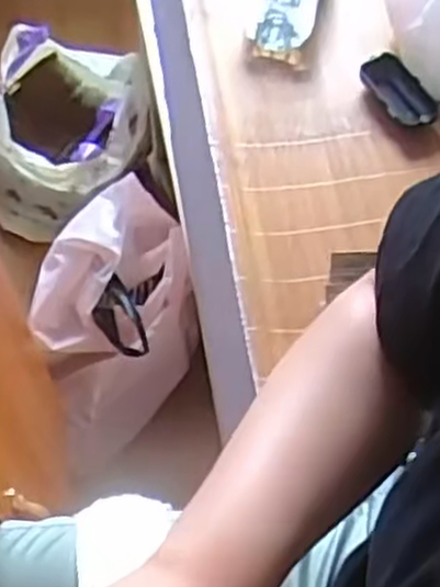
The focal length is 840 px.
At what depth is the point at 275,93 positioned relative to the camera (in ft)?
3.44

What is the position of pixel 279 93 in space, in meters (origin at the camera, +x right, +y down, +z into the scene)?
(0.072, -0.237, 1.048)

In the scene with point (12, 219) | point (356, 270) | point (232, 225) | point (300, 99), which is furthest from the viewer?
point (12, 219)

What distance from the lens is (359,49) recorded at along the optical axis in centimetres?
106.1

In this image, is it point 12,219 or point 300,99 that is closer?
point 300,99

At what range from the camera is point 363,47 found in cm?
106.1

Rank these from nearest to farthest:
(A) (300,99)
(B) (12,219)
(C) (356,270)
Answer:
1. (C) (356,270)
2. (A) (300,99)
3. (B) (12,219)

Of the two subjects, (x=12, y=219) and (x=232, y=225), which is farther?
(x=12, y=219)

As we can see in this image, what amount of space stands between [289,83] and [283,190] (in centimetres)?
18.5

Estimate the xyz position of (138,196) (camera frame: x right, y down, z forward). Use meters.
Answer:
(-0.108, -0.127, 1.158)

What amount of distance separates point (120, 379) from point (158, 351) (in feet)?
0.23

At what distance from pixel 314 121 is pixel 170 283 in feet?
0.86

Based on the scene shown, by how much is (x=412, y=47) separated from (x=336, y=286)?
357 mm

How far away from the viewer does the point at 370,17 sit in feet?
3.49

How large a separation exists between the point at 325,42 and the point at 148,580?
0.86 metres

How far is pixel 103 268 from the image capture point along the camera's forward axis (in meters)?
1.12

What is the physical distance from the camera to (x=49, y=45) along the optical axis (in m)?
1.30

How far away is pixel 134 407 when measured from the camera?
3.854 feet

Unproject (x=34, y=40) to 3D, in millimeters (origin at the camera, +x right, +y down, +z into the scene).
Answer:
(-261, -354, 1261)

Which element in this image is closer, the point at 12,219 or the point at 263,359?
the point at 263,359

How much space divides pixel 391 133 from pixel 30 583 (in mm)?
648

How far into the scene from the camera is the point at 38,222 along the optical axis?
1.43 m

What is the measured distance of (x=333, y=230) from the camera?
0.93 metres
